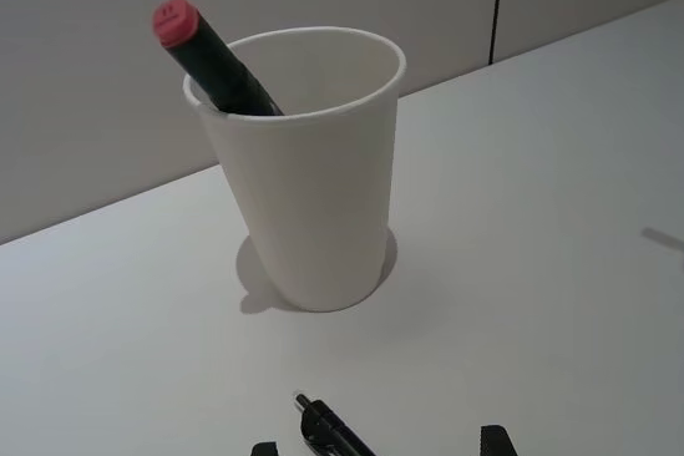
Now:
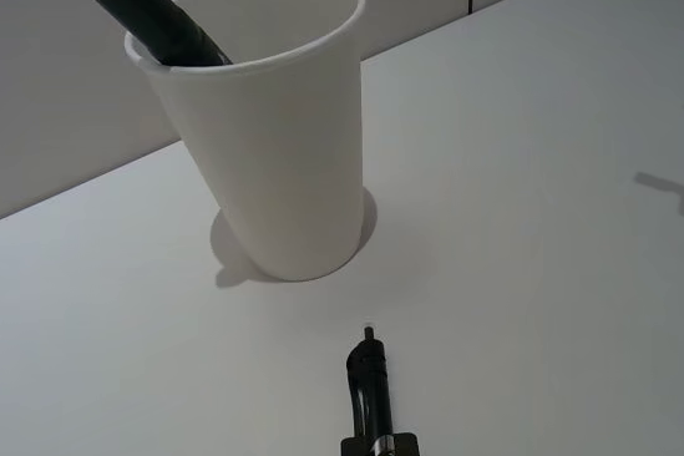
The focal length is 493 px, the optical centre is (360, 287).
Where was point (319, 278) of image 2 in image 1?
[339, 310]
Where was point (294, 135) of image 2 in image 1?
[333, 180]
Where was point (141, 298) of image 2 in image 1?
[168, 318]
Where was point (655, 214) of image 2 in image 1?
[663, 270]
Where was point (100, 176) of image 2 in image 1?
[132, 197]
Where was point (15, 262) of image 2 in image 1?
[48, 275]
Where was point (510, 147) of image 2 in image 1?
[526, 196]
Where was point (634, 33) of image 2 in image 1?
[647, 93]
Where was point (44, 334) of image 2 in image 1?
[73, 347]
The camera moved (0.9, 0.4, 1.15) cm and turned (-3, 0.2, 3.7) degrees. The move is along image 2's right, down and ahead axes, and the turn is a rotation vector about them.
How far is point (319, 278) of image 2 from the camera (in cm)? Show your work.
Same point in image 1: (339, 310)
Lens distortion: small
Corrected for the turn = (339, 310) rotated by (3, -0.2, -3.7) degrees = (338, 286)
Shift in x = 338 - 319 = 19 px
Pixels from centre = 338 - 360 = -22 px
Depth = (focal length * move right - pixels from centre * move ahead) / shift = (493 * 0.9 - (-22) * 1.15) / 19 = (443.7 - (-25.3)) / 19 = 469 / 19 = 24.7 cm
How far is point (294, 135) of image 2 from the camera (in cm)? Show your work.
Same point in image 1: (333, 180)
Lens distortion: small
Corrected for the turn = (333, 180) rotated by (3, -0.2, -3.7) degrees = (323, 155)
Shift in x = 323 - 294 = 29 px
Pixels from centre = 323 - 360 = -37 px
Depth = (focal length * move right - pixels from centre * move ahead) / shift = (493 * 0.9 - (-37) * 1.15) / 29 = (443.7 - (-42.55)) / 29 = 486.25 / 29 = 16.8 cm
